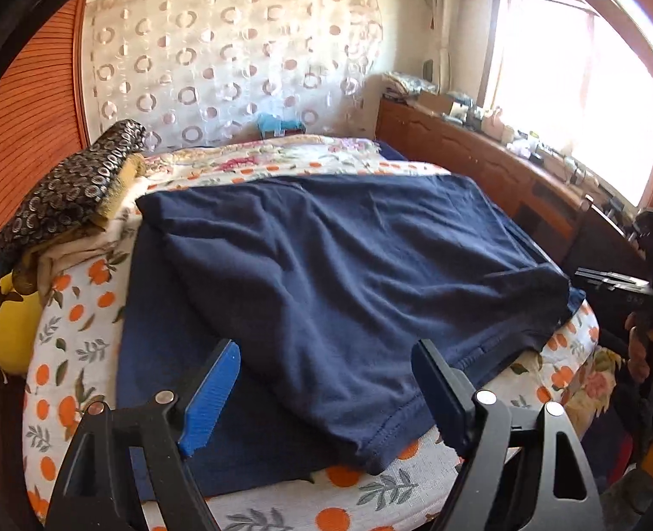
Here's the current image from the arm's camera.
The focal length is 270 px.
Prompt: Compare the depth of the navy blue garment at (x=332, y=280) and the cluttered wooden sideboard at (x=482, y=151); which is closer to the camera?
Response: navy blue garment

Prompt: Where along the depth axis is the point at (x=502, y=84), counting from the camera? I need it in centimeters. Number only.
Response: 124.6

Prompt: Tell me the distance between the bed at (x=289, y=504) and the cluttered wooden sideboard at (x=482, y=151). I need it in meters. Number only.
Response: 1.640

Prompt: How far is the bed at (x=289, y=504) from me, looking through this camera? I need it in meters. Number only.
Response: 0.098

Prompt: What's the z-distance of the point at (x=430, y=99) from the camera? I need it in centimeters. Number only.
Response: 150.4

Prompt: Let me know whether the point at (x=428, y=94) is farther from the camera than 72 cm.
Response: yes

